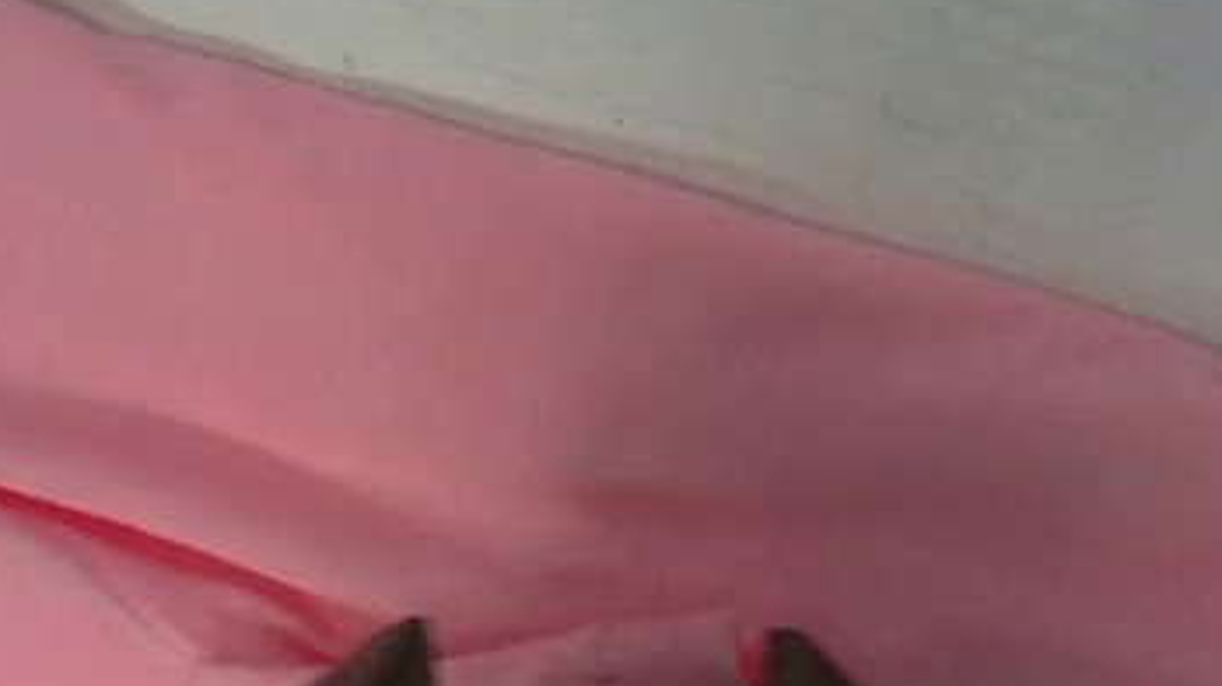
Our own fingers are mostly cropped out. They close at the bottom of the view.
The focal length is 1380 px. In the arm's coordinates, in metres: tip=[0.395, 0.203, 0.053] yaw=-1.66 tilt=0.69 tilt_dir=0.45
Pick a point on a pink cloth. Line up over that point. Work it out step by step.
Pink cloth: pixel (26, 379)
Going straight down, the gripper lands at: (694, 570)
Gap right in the picture ~ -0.116 m
Gap up in the picture ~ 0.014 m
Picture right, in the arm's axes = (cos(yaw), sin(yaw)) = (cos(-1.66), sin(-1.66)) = (-0.089, -0.996)
Picture up, in the arm's axes = (-sin(yaw), cos(yaw)) = (0.996, -0.089)
Move = gap right * picture right + gap up * picture up = -0.116 * (-0.089, -0.996) + 0.014 * (0.996, -0.089) = (0.024, 0.114) m
Target = tip + move = (0.395, 0.203) + (0.024, 0.114) = (0.419, 0.317) m
Length of the move = sqrt(0.024**2 + 0.114**2) = 0.116 m
Already lined up (within 0.02 m)? 0.116 >= 0.02, so no
